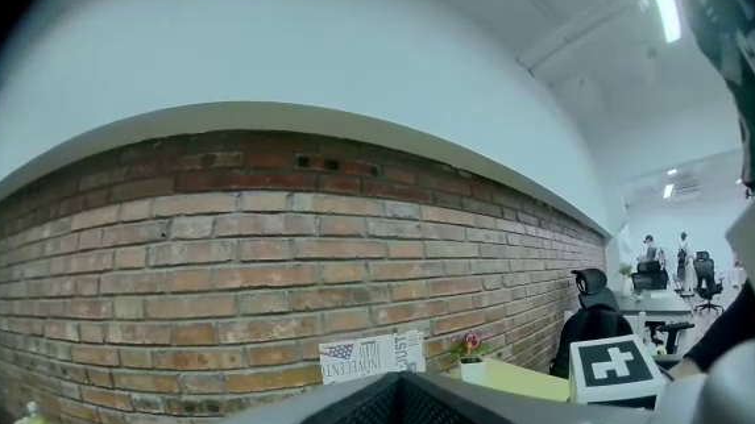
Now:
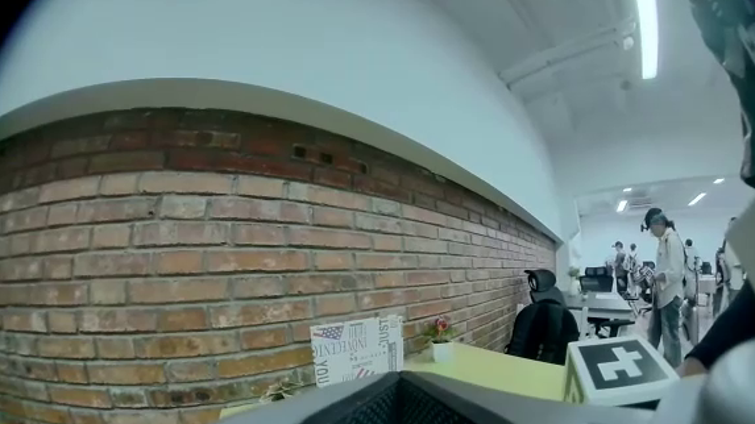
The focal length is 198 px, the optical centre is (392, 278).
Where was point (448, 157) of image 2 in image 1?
[468, 147]
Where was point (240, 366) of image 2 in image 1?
[248, 382]
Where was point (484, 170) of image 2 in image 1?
[513, 159]
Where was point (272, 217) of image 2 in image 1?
[276, 231]
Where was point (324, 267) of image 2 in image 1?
[333, 280]
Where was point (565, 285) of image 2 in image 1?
[617, 284]
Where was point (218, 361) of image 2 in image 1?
[226, 376]
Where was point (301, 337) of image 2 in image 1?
[309, 355]
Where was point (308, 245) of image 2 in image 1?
[315, 257]
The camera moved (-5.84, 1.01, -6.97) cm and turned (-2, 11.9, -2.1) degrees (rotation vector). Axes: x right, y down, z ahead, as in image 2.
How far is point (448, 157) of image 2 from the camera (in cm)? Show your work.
Match in image 1: (468, 147)
Lens distortion: too large to triangulate
Estimated depth ≈ 59.4 cm
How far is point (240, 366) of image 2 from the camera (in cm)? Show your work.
Match in image 1: (248, 382)
Lens distortion: too large to triangulate
Estimated depth ≈ 36.4 cm
